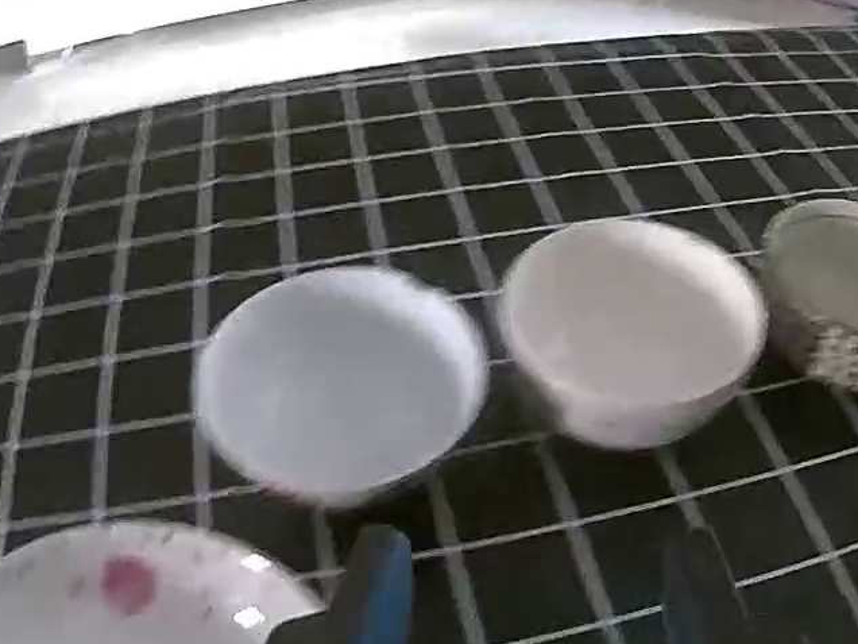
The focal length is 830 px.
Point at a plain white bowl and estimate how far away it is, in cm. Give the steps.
Position in the image: (343, 378)
Endpoints: (255, 295), (426, 467)
Size in pixels = sqrt((426 - 255)^2 + (467 - 295)^2) = 243 px
True size: about 10.6 cm
Distance from the camera = focal length * true size / size in pixels = 830 * 10.6 / 243 = 36.2 cm
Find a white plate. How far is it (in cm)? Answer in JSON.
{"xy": [96, 628], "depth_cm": 26.4}
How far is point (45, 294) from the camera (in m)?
0.422
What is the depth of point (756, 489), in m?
0.357
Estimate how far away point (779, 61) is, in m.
0.651
